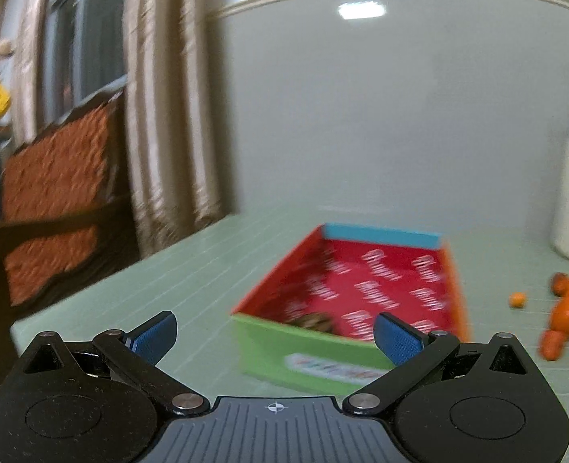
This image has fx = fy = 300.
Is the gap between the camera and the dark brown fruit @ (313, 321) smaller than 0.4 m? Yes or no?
yes
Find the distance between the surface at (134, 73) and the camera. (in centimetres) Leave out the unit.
58.6
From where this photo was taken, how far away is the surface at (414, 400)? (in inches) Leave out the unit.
2.2
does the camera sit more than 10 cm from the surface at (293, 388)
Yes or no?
yes
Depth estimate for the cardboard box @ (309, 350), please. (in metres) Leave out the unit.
0.186
